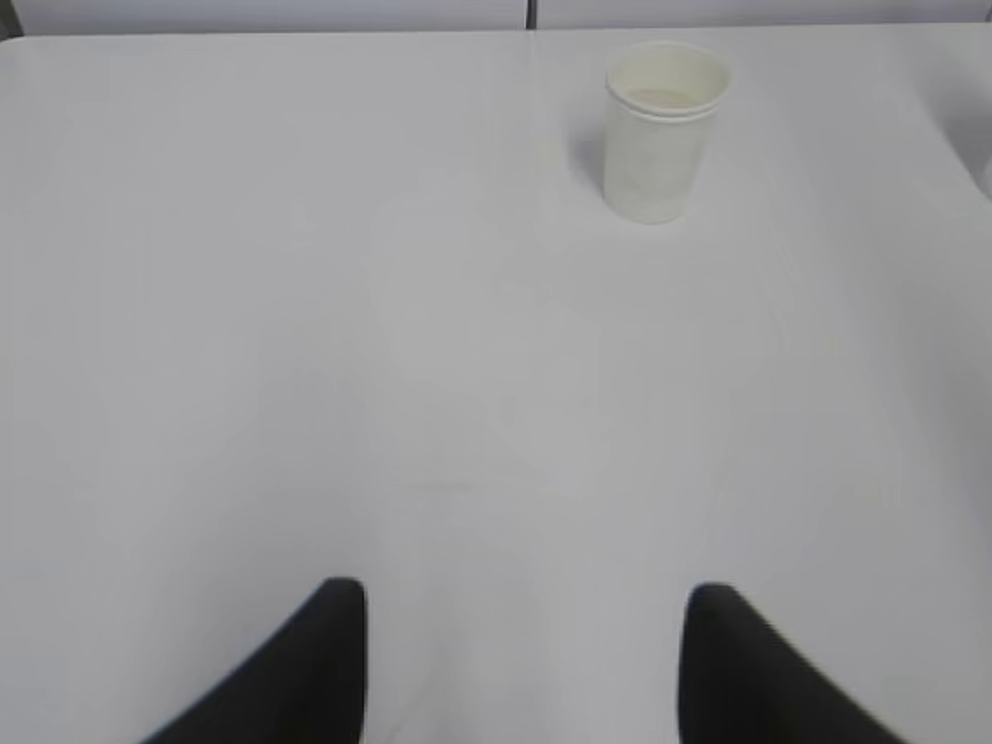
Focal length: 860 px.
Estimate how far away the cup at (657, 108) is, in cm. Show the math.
True span ≈ 10.2 cm
Edges: (620, 213), (680, 45)
Span in pixels = √((680 − 620)² + (213 − 45)²) = 178 px
Depth = focal length × true span / span in pixels = 860 × 10.2 / 178 = 49.3 cm
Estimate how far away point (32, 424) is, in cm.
42.4
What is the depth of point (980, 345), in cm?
48.1
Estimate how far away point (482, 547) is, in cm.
39.2
